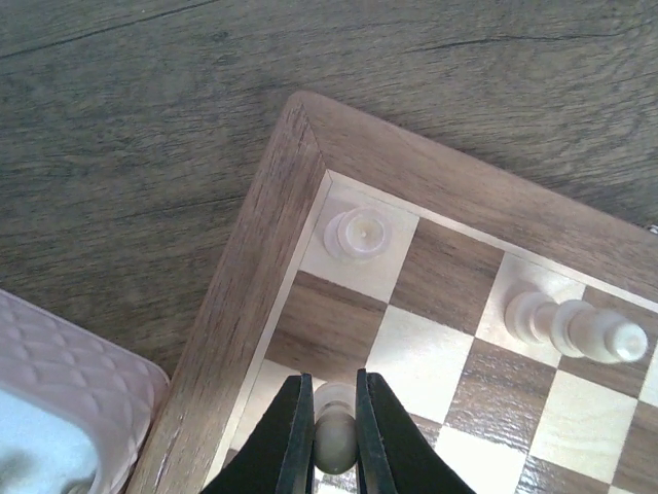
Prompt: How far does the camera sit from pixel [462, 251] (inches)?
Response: 5.2 inches

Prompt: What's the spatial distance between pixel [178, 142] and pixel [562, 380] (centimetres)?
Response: 15.9 centimetres

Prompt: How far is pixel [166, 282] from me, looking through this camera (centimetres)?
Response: 14.9 centimetres

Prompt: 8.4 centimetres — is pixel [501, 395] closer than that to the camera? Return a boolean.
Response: False

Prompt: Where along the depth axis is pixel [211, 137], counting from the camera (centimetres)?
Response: 15.1 centimetres

